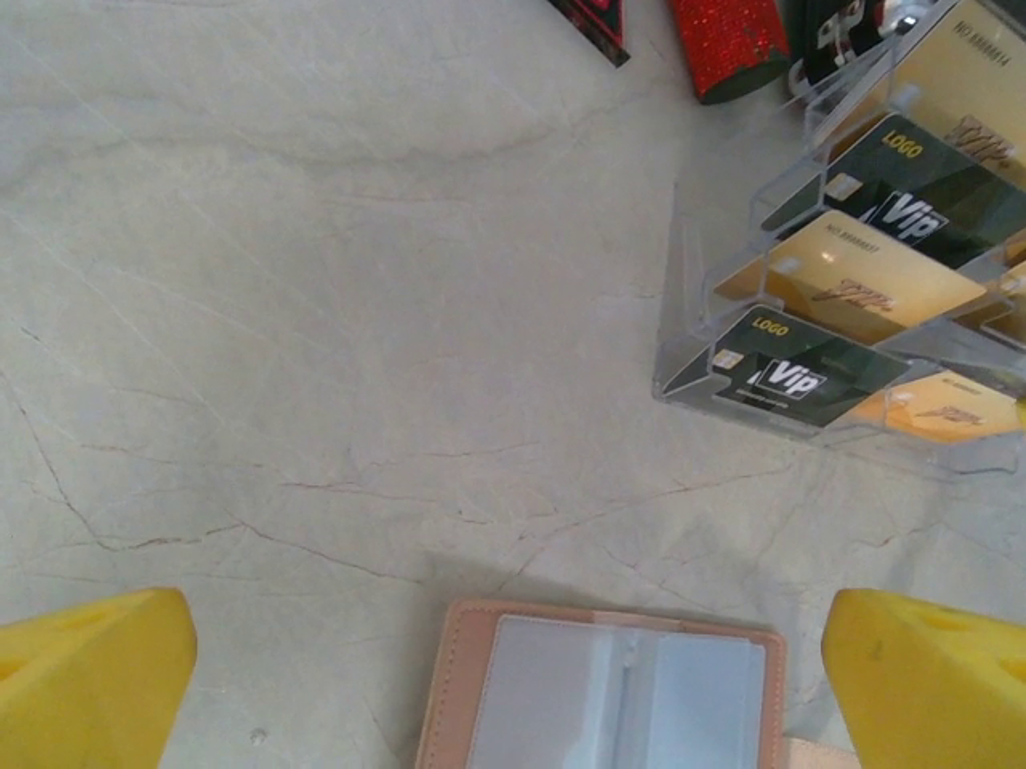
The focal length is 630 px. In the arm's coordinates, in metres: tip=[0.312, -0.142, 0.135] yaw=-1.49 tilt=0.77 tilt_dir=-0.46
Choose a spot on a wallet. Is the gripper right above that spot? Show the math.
Wallet: pixel (609, 705)
Spot straight below the gripper: (337, 563)
Error right in the picture ≈ 0.101 m
Error up in the picture ≈ -0.054 m
Picture right, in the arm's axes = (cos(yaw), sin(yaw)) = (cos(-1.49), sin(-1.49)) = (0.081, -0.997)
Picture up, in the arm's axes = (-sin(yaw), cos(yaw)) = (0.997, 0.081)
Move = error right * picture right + error up * picture up = 0.101 * (0.081, -0.997) + (-0.054) * (0.997, 0.081) = (-0.046, -0.105) m
Target = tip + move = (0.312, -0.142) + (-0.046, -0.105) = (0.266, -0.247) m
Length of the move = sqrt((-0.046)^2 + (-0.105)^2) = 0.115 m
Lined up (within 0.02 m)? 0.115 >= 0.02, so no
